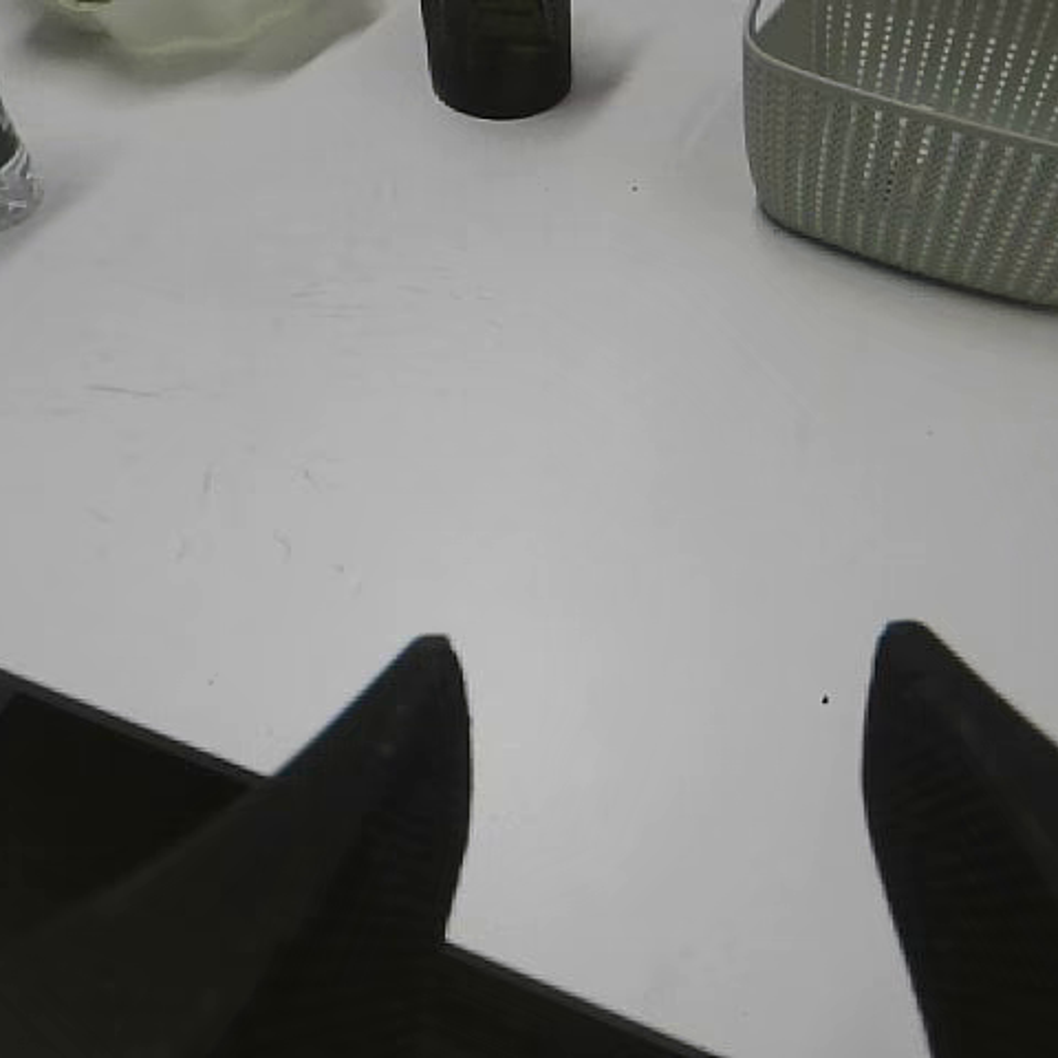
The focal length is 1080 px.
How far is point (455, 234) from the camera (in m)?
0.513
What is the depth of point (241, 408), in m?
0.441
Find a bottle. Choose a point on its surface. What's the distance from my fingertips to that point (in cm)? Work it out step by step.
Where the fingertips would meet: pixel (673, 715), depth ~ 12.1 cm
Bottle: pixel (499, 54), depth ~ 54.8 cm
Ahead = object depth - fingertip depth = 54.8 - 12.1 = 42.7 cm
Right of the fingertips ~ -9.2 cm
Down from the fingertips ~ -24.4 cm
Total distance = sqrt(ahead**2 + right**2 + down**2) = sqrt(42.7**2 + (-9.2)**2 + (-24.4)**2) = 50.0 cm
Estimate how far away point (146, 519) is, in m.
0.406
